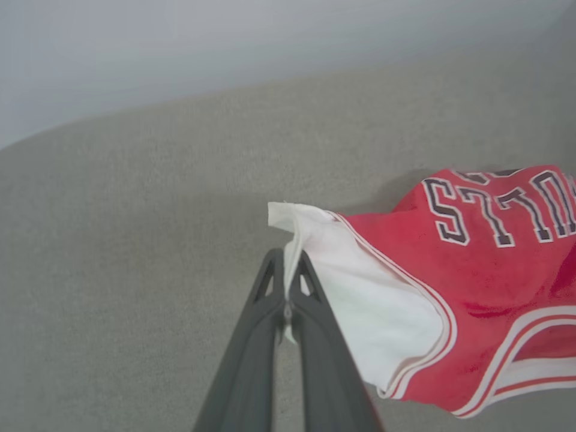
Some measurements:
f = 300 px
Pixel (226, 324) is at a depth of 255 mm.
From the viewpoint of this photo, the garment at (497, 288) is 229 mm away.
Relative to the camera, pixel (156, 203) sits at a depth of 282 mm.
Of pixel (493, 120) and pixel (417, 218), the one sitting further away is pixel (493, 120).
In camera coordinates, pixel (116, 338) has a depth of 248 mm.
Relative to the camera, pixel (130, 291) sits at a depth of 258 mm.
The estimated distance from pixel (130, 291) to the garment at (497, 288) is 306 mm.
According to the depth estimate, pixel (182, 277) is 263 mm from the camera.
